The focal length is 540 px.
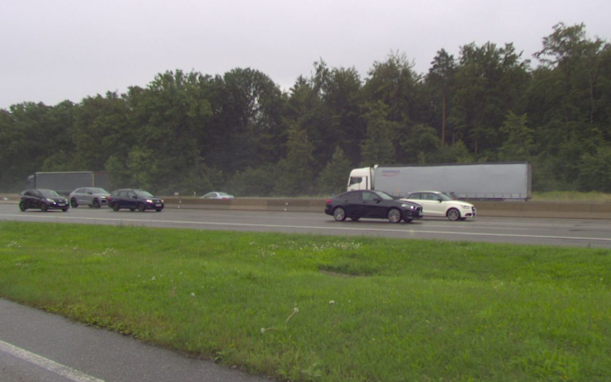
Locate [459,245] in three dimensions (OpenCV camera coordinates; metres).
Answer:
(3.67, 1.25, 12.82)

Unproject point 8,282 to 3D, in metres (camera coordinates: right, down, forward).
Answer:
(-4.93, 1.49, 9.00)

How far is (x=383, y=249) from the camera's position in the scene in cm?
1277

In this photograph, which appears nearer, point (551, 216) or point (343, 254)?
point (343, 254)

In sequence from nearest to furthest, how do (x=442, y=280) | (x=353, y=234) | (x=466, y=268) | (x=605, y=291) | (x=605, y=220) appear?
1. (x=605, y=291)
2. (x=442, y=280)
3. (x=466, y=268)
4. (x=353, y=234)
5. (x=605, y=220)

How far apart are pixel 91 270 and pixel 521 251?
8.82 meters

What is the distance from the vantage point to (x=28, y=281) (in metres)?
9.06

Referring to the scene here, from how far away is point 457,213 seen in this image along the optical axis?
26.1 meters

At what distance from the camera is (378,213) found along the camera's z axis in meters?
23.4

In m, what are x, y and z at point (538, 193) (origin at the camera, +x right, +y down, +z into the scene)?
(18.95, 0.21, 43.64)

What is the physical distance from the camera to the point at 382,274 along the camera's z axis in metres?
11.2

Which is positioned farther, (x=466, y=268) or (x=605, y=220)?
(x=605, y=220)

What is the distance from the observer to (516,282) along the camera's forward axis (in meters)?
9.61

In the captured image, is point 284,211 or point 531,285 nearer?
point 531,285

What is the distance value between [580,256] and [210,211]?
33860 millimetres

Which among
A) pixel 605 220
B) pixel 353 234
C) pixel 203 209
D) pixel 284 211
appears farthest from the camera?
pixel 203 209

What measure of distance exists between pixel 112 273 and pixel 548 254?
8687mm

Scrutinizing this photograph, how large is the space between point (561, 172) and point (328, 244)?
224 feet

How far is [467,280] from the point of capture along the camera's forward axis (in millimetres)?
9728

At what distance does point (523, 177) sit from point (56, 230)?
3667cm

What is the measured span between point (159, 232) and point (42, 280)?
861 cm

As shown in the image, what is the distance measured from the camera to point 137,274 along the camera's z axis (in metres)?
9.16

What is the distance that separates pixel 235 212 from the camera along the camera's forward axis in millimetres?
40738
